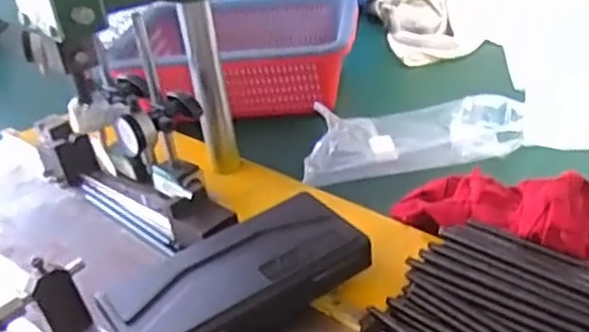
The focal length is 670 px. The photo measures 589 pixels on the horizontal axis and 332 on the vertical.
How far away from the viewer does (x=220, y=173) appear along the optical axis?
0.753 meters

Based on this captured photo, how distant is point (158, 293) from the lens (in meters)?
0.541

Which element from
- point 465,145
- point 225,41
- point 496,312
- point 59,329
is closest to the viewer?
point 496,312

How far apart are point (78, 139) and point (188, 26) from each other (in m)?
0.186

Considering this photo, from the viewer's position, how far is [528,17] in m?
0.994

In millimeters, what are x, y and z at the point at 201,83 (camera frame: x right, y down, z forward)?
(-91, -83, 710)

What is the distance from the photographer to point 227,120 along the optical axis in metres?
0.740

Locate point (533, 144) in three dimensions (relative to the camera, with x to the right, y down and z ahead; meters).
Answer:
(0.275, -0.026, 0.744)

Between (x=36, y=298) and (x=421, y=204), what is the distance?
32.4cm

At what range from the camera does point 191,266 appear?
561 millimetres

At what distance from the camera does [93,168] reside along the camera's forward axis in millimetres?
779

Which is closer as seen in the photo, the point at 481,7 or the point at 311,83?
the point at 311,83

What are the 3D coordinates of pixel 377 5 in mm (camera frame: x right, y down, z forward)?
(135, -257, 1081)

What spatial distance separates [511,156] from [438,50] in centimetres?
28.5

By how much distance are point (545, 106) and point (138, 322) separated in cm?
54.1

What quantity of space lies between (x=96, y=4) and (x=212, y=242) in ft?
0.708

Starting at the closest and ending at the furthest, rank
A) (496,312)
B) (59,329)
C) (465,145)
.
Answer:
(496,312), (59,329), (465,145)

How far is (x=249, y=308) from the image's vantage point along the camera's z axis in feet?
1.668

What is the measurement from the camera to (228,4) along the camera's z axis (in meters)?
0.917

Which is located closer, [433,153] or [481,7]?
[433,153]

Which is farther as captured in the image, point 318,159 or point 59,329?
point 318,159

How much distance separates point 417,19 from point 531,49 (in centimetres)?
17.9

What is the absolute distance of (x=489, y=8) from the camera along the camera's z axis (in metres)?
1.011
